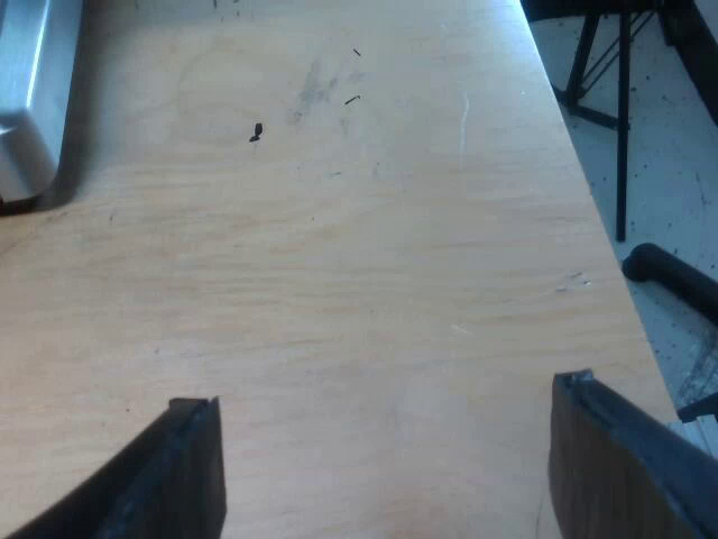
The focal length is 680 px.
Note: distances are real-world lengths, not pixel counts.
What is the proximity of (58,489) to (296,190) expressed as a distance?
17.1cm

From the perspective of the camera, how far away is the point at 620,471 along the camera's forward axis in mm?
90

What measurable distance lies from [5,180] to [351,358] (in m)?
0.18

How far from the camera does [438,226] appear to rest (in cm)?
33.1

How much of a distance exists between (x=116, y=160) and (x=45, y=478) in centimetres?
16.5

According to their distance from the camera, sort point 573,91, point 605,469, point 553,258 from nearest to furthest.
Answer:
point 605,469, point 553,258, point 573,91

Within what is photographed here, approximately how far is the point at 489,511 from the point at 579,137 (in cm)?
114.9

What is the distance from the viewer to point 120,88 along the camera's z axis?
0.39 m

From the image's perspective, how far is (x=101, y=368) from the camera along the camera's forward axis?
0.30m

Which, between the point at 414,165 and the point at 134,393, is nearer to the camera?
the point at 134,393

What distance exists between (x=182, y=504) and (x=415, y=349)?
20.7 centimetres

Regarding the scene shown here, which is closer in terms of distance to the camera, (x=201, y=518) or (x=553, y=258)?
(x=201, y=518)

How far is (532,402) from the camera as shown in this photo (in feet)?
0.94

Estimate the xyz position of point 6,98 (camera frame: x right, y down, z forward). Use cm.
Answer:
(-16.4, -8.3, 31.3)

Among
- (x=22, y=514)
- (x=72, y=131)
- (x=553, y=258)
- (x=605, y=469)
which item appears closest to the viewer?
(x=605, y=469)

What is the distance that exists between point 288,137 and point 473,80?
0.11m

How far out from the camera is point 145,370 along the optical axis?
0.30m

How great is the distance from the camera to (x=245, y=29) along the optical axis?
1.334 ft

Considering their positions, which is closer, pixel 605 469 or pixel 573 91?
pixel 605 469

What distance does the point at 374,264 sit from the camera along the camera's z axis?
1.057 feet

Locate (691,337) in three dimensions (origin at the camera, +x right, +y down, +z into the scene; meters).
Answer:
(0.521, 0.089, 1.118)

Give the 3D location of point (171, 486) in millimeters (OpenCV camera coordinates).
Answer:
(-27, 28, 93)

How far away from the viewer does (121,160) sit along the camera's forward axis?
361 mm
